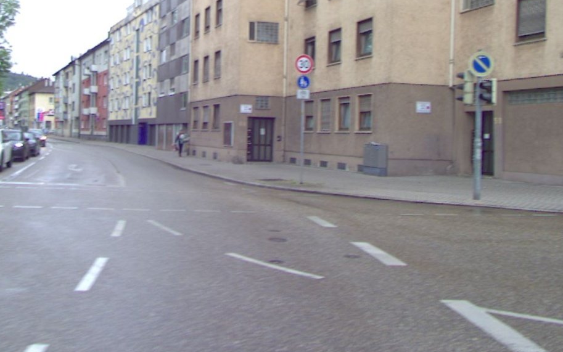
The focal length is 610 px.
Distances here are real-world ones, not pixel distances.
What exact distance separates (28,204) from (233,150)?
21571mm

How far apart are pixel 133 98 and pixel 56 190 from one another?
53684mm

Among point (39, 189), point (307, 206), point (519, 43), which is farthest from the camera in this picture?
point (519, 43)

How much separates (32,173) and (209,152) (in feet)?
59.5

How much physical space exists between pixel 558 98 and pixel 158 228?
15.7m

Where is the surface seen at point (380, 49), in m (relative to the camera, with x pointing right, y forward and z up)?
(3.67, 24.17, 4.65)

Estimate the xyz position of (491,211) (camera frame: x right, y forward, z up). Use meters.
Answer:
(4.13, 13.50, -0.67)

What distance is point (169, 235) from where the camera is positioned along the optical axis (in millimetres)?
8461

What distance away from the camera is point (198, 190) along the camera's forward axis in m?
15.5

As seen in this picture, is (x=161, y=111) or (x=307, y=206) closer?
(x=307, y=206)

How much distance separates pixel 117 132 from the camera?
73.3 metres

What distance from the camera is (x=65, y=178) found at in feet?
56.6

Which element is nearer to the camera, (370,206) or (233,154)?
(370,206)

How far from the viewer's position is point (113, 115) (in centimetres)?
7362

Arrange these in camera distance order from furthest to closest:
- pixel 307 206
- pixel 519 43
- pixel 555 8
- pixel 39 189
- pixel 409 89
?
pixel 409 89, pixel 519 43, pixel 555 8, pixel 39 189, pixel 307 206

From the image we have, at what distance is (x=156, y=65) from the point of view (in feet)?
191

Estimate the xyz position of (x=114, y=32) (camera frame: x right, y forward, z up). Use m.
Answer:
(-21.06, 74.50, 17.49)

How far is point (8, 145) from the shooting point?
21.4 meters

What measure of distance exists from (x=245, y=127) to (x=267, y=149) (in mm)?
1734

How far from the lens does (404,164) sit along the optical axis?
78.7ft

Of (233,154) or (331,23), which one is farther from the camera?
(233,154)

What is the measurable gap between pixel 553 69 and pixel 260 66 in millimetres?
14537

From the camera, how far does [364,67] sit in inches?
996
